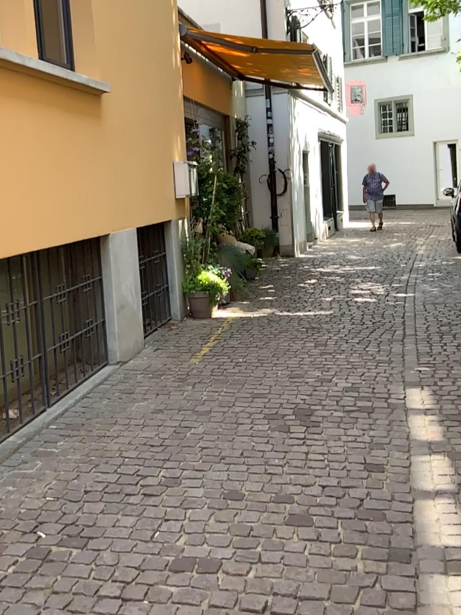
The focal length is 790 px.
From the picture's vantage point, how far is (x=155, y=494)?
11.5 feet

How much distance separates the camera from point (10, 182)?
164 inches

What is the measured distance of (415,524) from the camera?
3.17 m

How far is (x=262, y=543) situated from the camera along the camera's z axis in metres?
3.05

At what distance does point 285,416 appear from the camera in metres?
4.52

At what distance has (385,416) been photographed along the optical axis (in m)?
4.46

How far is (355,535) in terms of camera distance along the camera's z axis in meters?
3.09
